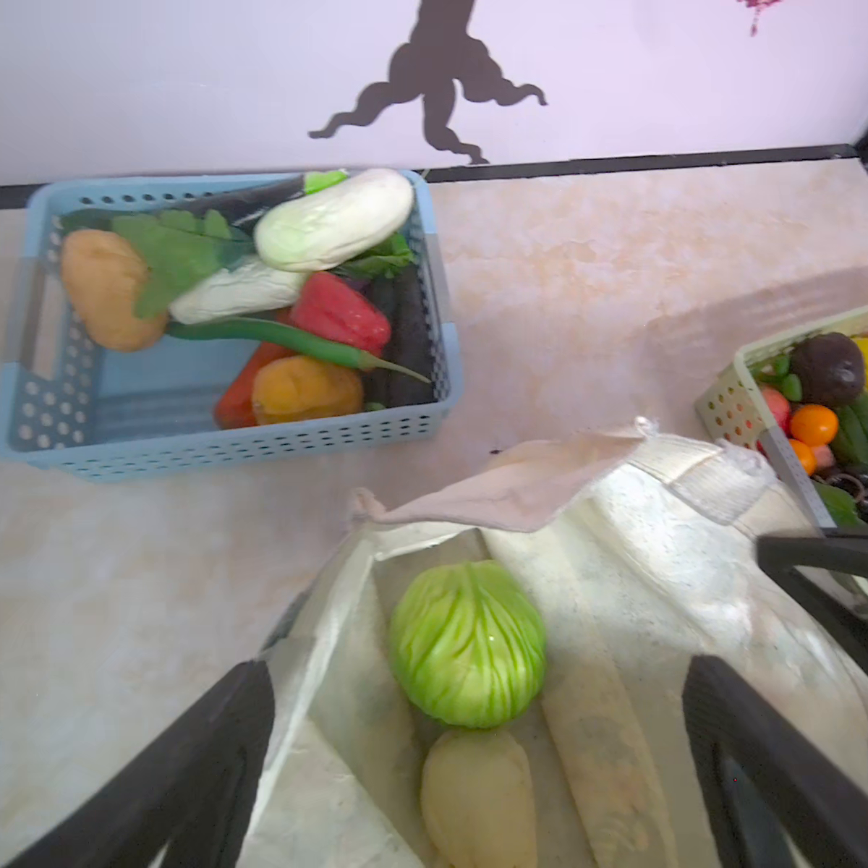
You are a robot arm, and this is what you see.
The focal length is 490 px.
Q: A person stands opposite the camera, facing it. Is 'reach right from the cabbage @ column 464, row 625' the right advice for getting the cucumber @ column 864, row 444?
A) no
B) yes
A: A
Q: Suppose the cucumber stays put and the orange-tan potato-like toy is blown away from it. Would the orange-tan potato-like toy drift to the right in the photo?
A) no
B) yes
A: A
Q: Does nudging the cabbage on its right side, as the camera sees it, move it closer or farther, relative to the orange-tan potato-like toy?
A) farther
B) closer
A: B
